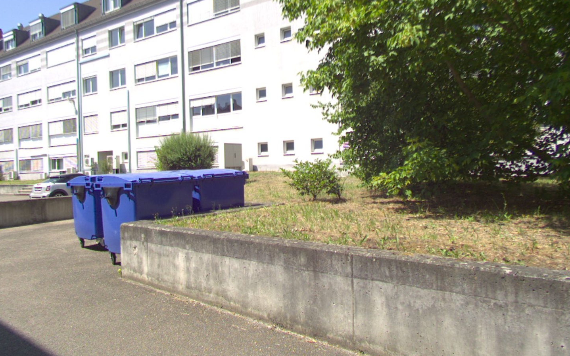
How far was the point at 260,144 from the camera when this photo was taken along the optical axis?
2282cm

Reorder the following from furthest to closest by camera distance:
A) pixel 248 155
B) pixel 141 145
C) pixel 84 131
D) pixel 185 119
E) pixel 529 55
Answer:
pixel 84 131 > pixel 141 145 > pixel 185 119 > pixel 248 155 > pixel 529 55

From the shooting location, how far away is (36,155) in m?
34.1

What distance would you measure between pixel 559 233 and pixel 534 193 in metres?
3.85

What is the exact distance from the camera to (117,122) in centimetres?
2867

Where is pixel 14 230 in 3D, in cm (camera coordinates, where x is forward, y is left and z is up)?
(948, 682, -128)

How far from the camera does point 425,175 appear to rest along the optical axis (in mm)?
5052

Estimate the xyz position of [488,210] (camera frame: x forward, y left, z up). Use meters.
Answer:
(5.22, -2.54, -0.39)

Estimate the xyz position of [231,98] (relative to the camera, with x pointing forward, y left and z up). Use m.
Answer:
(28.02, 3.86, 5.52)

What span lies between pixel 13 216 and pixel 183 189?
23.1 ft

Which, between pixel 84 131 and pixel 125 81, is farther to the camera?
pixel 84 131

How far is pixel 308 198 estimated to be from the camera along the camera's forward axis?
7.99 metres

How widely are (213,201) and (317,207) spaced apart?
70.0 inches

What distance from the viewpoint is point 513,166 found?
567 centimetres

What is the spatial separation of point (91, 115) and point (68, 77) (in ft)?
14.7

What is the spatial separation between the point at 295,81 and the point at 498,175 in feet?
55.3

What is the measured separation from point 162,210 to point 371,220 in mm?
2864

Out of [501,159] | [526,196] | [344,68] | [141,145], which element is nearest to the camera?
[501,159]

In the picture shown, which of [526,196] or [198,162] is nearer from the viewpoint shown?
[526,196]

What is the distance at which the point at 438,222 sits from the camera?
4.49m

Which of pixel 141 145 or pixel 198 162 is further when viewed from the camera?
pixel 141 145

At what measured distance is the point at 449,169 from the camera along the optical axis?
5174mm

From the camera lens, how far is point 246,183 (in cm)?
715
